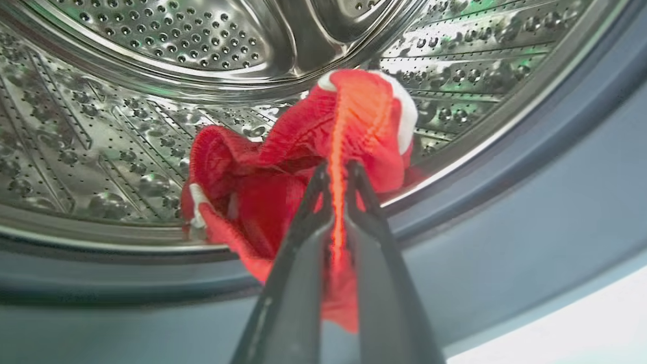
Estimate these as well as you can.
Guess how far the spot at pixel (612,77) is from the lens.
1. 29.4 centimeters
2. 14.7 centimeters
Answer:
2
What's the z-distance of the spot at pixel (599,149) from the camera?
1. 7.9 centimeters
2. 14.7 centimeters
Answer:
2
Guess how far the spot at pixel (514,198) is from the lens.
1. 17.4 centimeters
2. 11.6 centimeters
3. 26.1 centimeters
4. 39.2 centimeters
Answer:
1
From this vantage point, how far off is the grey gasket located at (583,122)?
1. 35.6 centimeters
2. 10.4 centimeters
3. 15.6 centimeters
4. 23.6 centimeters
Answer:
3
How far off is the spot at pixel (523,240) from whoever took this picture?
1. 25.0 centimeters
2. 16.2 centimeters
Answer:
2
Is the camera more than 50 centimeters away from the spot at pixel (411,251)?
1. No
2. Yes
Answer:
1
